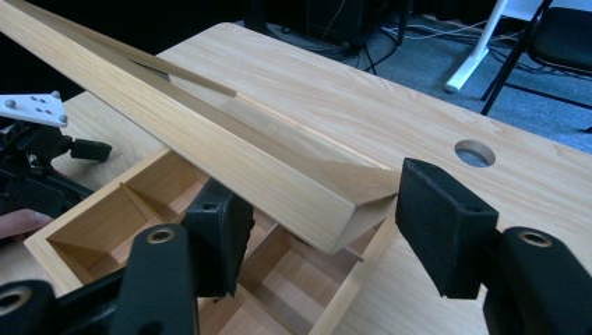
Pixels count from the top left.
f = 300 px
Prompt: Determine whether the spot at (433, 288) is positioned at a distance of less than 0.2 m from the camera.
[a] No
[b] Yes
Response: a

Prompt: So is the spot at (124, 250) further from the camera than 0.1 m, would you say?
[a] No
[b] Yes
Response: b

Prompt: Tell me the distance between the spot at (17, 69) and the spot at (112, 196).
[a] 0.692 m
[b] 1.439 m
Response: b

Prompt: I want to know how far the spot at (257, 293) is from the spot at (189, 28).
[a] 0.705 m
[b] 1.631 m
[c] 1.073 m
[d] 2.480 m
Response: b

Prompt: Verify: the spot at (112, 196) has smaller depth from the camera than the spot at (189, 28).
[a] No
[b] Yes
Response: b

